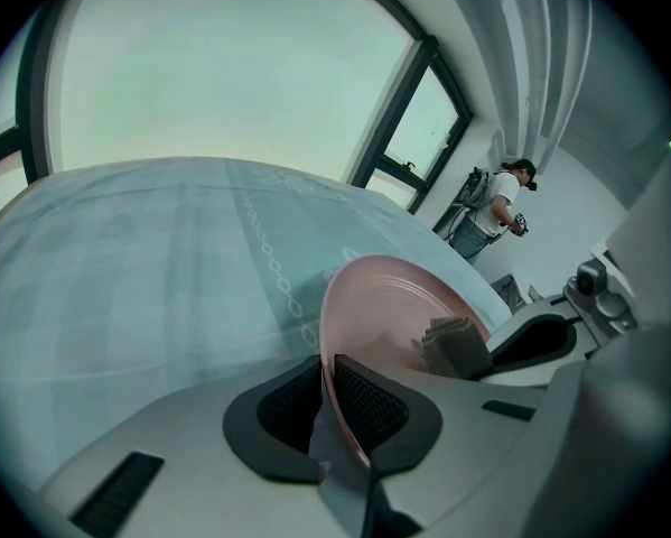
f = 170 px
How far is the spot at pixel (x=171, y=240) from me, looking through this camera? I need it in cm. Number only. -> 12.9
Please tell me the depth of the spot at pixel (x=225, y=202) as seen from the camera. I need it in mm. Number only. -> 218
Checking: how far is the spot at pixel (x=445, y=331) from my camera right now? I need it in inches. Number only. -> 4.7
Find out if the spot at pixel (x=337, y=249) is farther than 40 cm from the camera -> no
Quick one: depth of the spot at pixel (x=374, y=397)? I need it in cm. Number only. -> 6.7
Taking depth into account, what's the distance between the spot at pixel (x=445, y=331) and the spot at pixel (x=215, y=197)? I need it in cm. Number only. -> 33.0
